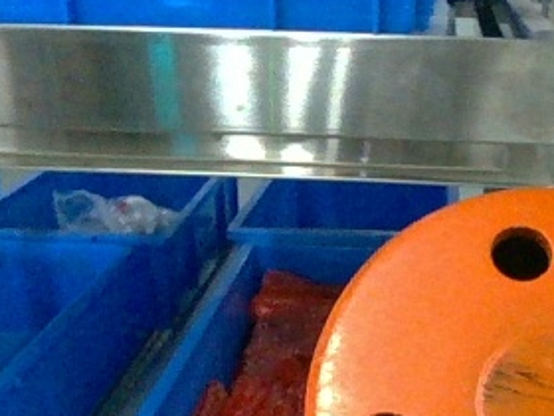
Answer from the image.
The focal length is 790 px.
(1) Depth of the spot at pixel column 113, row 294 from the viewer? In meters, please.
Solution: 1.163m
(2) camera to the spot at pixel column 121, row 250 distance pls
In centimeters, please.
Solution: 122.3cm
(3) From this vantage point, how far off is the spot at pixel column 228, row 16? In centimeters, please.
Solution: 52.8cm
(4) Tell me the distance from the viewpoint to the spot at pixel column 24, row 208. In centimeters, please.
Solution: 148.2cm
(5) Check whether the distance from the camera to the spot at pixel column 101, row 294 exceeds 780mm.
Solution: yes
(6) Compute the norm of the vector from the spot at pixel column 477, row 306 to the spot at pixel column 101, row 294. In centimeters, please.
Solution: 109.0cm
